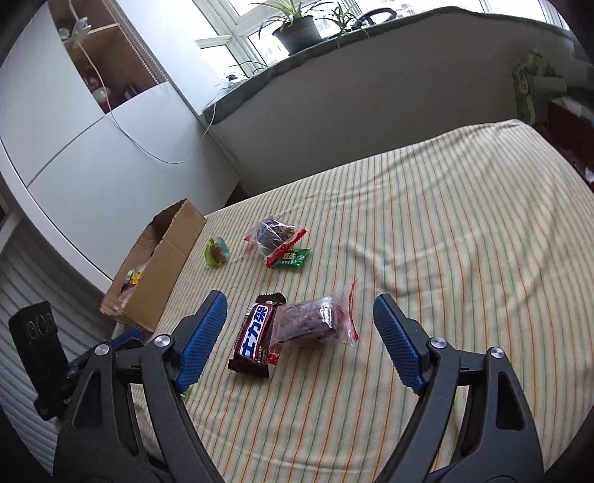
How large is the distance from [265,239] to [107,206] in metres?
0.483

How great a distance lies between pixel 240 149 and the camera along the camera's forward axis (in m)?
0.806

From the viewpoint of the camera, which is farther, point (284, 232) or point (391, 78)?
point (391, 78)

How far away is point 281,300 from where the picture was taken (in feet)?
0.672

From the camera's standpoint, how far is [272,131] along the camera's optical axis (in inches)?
28.39

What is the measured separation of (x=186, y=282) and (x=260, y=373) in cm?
22.2

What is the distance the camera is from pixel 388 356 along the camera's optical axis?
130 mm

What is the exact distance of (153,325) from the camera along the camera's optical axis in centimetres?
28.0

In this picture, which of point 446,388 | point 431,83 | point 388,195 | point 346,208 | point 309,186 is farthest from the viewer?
point 431,83

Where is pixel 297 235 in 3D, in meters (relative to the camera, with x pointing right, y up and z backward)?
(0.000, -0.001, -0.242)

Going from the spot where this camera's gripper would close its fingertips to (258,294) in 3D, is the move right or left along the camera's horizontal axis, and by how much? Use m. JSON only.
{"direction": "left", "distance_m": 0.043}

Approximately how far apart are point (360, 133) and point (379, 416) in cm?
71.8

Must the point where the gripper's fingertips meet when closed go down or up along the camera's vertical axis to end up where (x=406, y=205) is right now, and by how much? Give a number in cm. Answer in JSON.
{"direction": "up", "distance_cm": 6.6}

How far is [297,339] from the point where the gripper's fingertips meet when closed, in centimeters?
4.5

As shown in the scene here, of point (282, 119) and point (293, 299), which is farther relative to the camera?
point (282, 119)

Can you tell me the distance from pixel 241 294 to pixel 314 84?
0.615 meters

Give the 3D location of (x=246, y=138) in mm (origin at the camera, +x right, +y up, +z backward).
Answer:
(-187, 347, -764)

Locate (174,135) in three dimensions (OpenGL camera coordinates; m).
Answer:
(-0.413, 0.333, -0.636)

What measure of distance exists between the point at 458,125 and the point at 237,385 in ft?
2.708

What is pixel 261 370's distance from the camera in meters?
0.157

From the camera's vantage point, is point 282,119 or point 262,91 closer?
point 262,91

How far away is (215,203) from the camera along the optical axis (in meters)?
0.771

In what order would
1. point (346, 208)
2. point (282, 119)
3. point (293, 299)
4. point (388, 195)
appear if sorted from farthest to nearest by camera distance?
point (282, 119)
point (346, 208)
point (388, 195)
point (293, 299)

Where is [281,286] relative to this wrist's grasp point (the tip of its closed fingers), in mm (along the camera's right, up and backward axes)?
(-18, -15, -98)

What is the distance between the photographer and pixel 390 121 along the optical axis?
59.9cm

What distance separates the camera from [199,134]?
0.735m

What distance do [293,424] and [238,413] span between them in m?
0.053
